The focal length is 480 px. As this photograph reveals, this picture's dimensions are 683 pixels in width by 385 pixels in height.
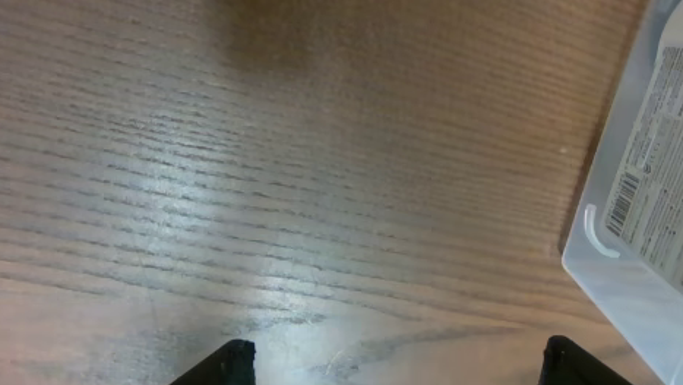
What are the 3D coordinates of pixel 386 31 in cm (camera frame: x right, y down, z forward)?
(1.7, -6.0, 17.6)

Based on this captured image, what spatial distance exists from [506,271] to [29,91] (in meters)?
0.21

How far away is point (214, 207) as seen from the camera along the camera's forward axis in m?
0.19

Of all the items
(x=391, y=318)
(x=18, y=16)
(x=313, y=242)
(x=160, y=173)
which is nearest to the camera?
(x=18, y=16)

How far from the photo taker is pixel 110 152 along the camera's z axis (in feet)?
0.59

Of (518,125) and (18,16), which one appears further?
(518,125)

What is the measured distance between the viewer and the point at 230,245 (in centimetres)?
20.1

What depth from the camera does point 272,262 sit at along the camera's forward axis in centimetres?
20.8

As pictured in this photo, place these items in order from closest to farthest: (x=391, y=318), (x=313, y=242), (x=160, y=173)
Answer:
1. (x=160, y=173)
2. (x=313, y=242)
3. (x=391, y=318)

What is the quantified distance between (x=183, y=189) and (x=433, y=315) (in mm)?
131

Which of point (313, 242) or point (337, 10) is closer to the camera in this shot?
point (337, 10)

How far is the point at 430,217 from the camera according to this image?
8.29 inches

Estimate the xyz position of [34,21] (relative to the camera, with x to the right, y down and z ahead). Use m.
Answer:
(-0.096, -0.054, 0.160)

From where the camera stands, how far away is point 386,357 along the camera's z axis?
23.9cm

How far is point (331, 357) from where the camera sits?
233mm

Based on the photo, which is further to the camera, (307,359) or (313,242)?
(307,359)

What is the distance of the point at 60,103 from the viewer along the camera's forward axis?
0.17 metres

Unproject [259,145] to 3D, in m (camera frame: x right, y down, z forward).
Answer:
(-0.031, -0.018, 0.187)

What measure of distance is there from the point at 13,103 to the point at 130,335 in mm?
101

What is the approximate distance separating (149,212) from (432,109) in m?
0.12

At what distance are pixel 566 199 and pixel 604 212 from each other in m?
0.03

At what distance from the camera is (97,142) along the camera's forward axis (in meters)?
0.18
